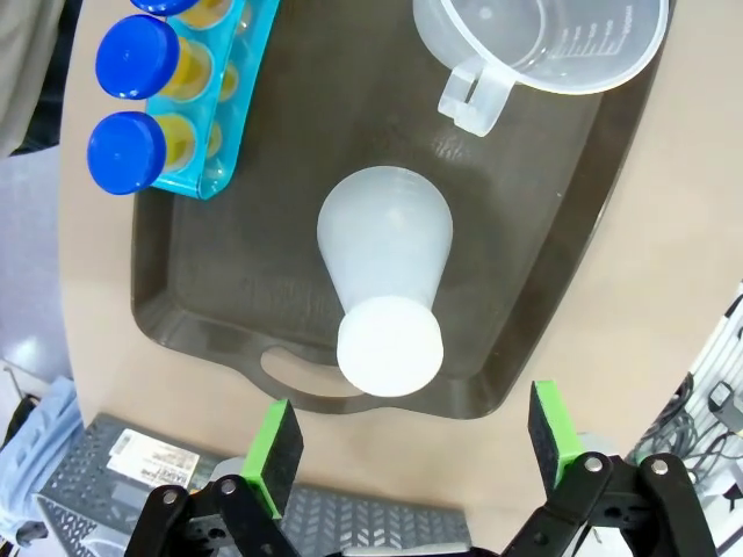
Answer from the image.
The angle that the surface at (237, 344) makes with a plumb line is 32°.
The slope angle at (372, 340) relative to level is 22°.
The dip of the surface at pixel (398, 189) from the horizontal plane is 78°.
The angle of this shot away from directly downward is 26°.
